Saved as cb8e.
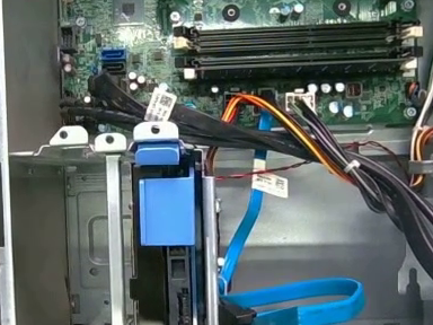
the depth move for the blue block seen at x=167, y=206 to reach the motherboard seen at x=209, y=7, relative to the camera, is farther
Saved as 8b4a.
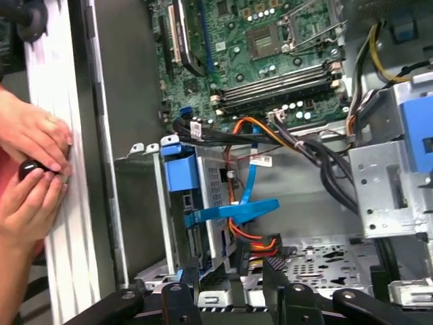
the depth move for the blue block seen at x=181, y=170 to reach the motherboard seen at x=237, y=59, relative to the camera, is farther
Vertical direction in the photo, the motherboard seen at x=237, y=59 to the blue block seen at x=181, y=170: down.
